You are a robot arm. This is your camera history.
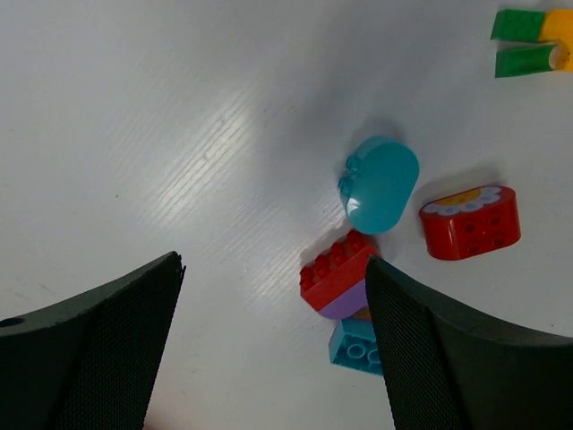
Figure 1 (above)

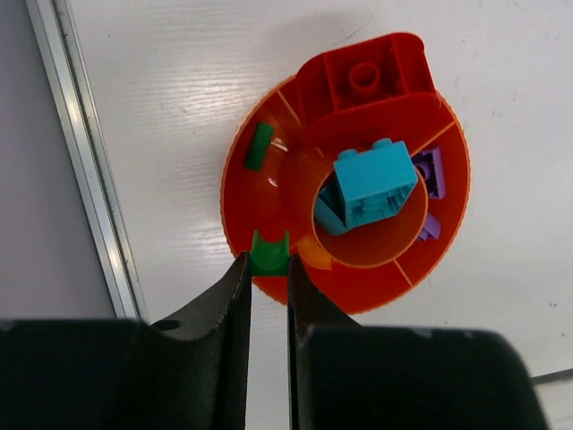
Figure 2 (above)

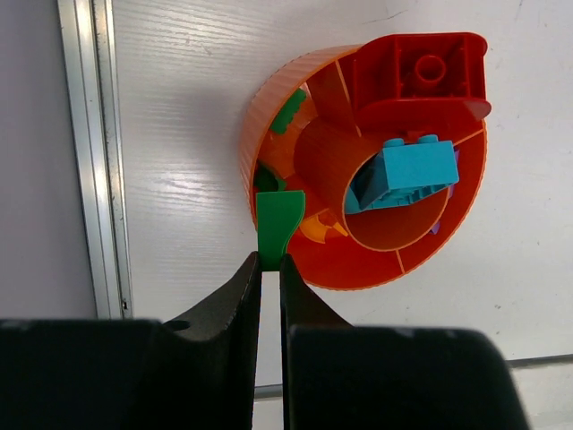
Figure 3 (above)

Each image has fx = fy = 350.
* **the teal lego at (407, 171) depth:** 0.154 meters
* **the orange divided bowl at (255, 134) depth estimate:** 0.187 meters
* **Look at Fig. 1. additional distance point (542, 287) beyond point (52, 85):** 0.038 meters
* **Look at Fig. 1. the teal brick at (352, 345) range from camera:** 0.259 meters
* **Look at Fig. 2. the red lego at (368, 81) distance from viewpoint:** 0.158 meters
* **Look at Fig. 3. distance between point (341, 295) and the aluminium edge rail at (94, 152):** 0.249 meters
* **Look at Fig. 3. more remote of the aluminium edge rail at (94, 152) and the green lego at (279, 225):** the aluminium edge rail
